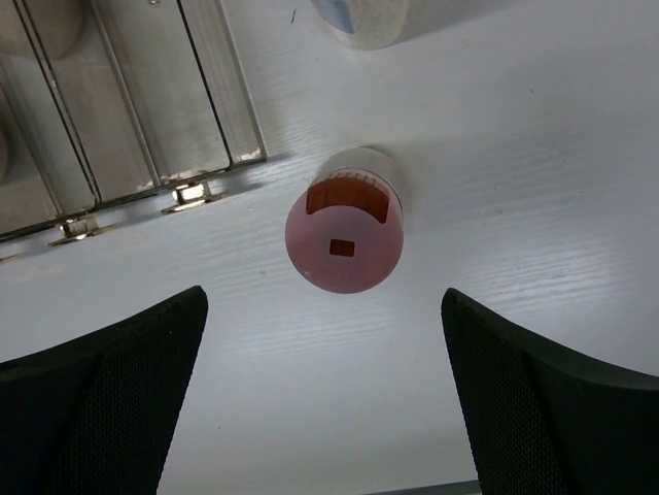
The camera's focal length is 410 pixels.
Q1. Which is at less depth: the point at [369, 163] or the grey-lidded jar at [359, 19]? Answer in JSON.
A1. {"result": "grey-lidded jar at [359, 19]"}

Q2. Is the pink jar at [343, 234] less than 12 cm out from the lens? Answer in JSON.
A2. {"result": false}

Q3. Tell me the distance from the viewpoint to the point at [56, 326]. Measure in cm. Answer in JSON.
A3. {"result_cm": 31.3}

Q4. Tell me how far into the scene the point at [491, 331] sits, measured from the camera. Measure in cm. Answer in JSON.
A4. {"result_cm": 10.0}

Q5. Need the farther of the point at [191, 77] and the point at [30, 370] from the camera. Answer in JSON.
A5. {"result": "point at [191, 77]"}

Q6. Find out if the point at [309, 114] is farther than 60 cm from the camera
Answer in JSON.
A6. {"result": false}

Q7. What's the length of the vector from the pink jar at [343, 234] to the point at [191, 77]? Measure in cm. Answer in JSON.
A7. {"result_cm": 16.9}

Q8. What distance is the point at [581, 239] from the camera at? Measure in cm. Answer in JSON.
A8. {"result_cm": 24.8}

